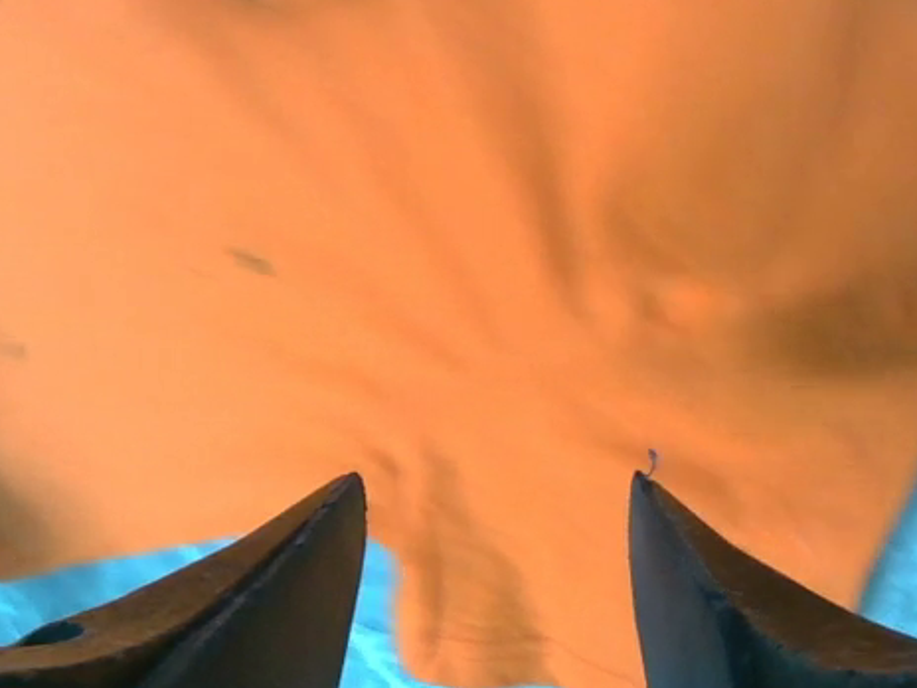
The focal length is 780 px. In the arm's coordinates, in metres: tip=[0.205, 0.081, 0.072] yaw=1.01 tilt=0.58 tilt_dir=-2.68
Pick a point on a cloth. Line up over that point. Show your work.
Cloth: at (467, 224)
Spot straight below the gripper: (625, 348)
Offset right in the picture ≈ -0.045 m
Offset up in the picture ≈ 0.025 m
Picture right, in the arm's axes = (cos(yaw), sin(yaw)) = (cos(1.01), sin(1.01)) = (0.532, 0.847)
Picture up, in the arm's axes = (-sin(yaw), cos(yaw)) = (-0.847, 0.532)
Move = offset right * picture right + offset up * picture up = -0.045 * (0.532, 0.847) + 0.025 * (-0.847, 0.532) = (-0.045, -0.025) m
Target = tip + move = (0.205, 0.081) + (-0.045, -0.025) = (0.160, 0.056) m
Distance to move = sqrt((-0.045)^2 + (-0.025)^2) = 0.051 m
Lined up to begin with (within 0.02 m)? 0.051 >= 0.02, so no
